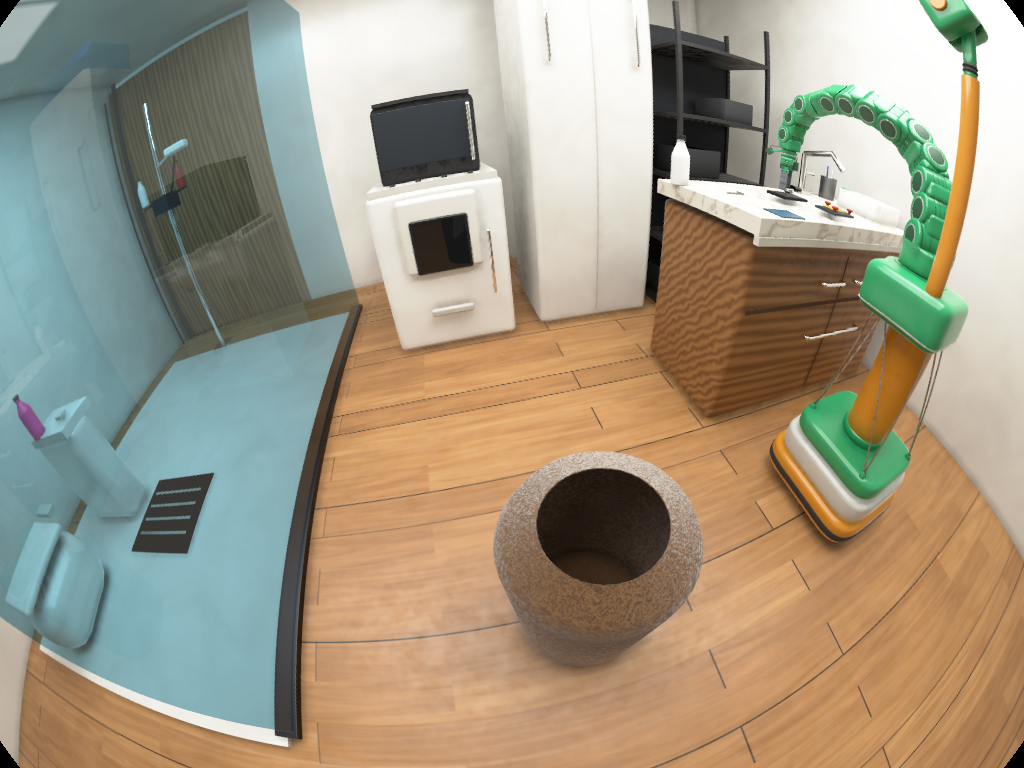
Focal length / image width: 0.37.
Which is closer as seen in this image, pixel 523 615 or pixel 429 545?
pixel 523 615

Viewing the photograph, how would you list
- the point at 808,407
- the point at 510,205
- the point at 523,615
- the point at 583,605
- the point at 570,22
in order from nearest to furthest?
1. the point at 583,605
2. the point at 523,615
3. the point at 808,407
4. the point at 570,22
5. the point at 510,205

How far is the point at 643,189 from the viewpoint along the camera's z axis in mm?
1704

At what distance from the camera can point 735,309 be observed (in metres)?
1.108

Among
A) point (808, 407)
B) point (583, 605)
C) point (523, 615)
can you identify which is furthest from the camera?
point (808, 407)

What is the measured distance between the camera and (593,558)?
102.5 cm

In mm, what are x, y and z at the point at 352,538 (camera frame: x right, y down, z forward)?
(-546, 529, 1136)

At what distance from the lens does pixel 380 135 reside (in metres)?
1.340

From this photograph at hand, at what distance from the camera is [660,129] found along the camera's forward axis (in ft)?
5.712

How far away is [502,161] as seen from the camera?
248.7 centimetres

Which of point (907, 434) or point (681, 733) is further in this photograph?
point (907, 434)

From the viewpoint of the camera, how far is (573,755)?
58.6 centimetres

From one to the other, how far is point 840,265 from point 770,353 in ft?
1.642

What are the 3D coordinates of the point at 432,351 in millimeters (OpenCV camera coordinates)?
(-427, -175, 1988)

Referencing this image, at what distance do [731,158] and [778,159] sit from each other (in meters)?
0.520

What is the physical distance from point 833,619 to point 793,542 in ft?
1.039

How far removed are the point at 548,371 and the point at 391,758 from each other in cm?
163.1

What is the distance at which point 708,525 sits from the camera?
105.9cm

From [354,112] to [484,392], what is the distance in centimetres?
222.5

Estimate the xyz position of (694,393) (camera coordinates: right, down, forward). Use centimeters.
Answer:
(77.7, 4.0, 147.4)

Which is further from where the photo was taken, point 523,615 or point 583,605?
point 523,615

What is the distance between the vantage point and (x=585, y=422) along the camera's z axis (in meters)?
1.487

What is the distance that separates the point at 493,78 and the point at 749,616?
3.237 meters
